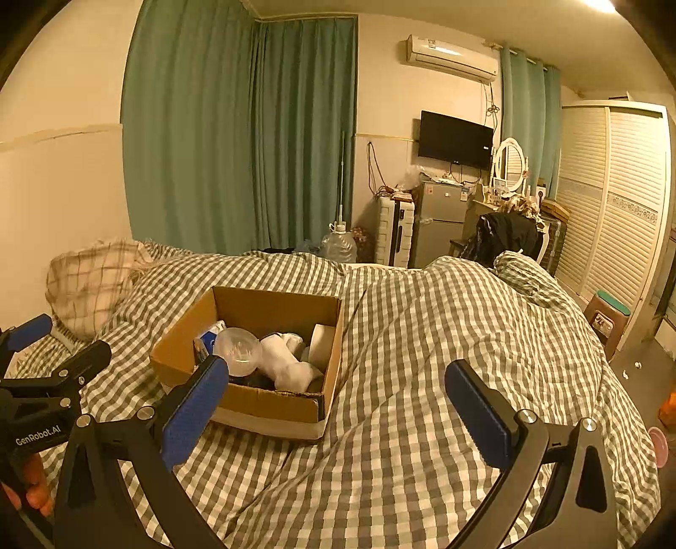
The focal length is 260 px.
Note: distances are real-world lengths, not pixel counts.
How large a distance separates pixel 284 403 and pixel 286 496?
10.0 cm

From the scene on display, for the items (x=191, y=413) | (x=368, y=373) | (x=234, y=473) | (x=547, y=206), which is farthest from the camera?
(x=547, y=206)

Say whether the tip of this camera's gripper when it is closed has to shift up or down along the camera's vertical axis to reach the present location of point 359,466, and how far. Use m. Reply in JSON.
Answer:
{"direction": "down", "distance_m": 0.136}

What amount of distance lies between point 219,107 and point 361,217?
1572 millimetres

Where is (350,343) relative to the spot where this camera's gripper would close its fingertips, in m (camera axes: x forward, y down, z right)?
(0.303, 0.064, 0.020)

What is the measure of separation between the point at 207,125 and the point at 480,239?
1.810 metres

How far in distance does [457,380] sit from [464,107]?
2637mm

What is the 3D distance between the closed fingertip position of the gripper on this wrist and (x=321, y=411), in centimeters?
14.7

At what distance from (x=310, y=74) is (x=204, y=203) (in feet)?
5.180

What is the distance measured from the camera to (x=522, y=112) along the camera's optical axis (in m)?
1.651

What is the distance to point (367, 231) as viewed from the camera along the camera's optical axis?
2.192 meters

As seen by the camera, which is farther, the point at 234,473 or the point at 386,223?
the point at 386,223

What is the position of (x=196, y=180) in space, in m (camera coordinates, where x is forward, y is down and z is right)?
(1.297, -0.615, -0.841)

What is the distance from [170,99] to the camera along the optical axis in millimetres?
856

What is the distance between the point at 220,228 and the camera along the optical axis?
67.20 inches

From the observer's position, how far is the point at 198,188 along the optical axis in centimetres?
133.2

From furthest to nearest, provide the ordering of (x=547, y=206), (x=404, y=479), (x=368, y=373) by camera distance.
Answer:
(x=547, y=206)
(x=368, y=373)
(x=404, y=479)

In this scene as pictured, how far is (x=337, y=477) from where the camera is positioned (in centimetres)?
19.6

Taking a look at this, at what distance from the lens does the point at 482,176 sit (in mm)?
2061

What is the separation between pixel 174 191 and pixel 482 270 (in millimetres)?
1382

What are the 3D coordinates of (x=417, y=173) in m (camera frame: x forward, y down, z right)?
(2.125, -0.989, 0.712)

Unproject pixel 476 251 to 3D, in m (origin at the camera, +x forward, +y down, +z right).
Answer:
(1.347, -0.183, 0.801)

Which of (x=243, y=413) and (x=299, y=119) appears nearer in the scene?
(x=243, y=413)

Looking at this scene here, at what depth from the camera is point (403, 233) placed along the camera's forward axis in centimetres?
196.0

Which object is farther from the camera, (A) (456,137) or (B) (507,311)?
(A) (456,137)

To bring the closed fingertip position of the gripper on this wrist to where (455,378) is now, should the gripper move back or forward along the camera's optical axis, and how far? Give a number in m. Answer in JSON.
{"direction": "back", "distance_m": 0.035}

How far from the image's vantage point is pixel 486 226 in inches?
50.16
